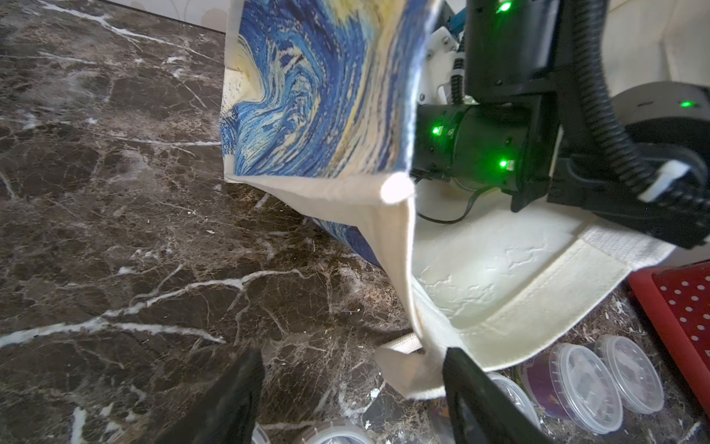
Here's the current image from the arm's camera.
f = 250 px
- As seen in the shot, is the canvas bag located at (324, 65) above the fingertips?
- yes
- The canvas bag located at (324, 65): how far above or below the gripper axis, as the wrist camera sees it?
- 9.6 cm up
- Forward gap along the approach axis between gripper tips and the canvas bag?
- 6.7 cm
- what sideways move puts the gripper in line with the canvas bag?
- 1.3 cm left
